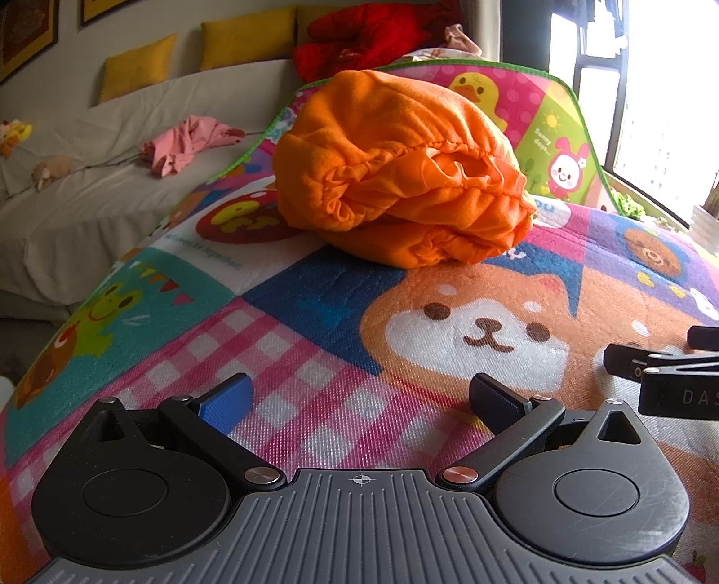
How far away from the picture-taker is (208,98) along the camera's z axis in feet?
3.224

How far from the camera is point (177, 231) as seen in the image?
299 mm

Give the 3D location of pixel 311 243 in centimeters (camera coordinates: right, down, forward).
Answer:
(-3.8, -4.2, 26.0)

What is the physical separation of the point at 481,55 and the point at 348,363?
3.239 feet

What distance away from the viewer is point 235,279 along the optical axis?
22.0 centimetres

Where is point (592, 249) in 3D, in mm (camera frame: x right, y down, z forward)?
(225, -46, 264)

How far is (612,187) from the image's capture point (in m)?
1.939

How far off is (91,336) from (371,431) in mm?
193

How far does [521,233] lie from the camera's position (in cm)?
22.3

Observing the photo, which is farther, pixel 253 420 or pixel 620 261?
pixel 620 261

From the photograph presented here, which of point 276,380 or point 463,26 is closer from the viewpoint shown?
point 276,380

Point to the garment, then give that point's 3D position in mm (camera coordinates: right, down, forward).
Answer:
(399,170), at (22, -68, 170)

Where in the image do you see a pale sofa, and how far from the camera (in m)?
(112, 189), 0.691 m

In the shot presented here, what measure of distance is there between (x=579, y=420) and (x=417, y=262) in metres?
0.160

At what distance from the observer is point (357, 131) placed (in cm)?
19.9

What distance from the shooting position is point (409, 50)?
0.777m

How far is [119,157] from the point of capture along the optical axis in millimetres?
1015

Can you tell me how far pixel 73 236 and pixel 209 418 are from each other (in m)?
0.895

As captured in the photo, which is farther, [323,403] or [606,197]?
[606,197]

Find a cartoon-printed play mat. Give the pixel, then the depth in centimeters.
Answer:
(279,314), 19.4 centimeters
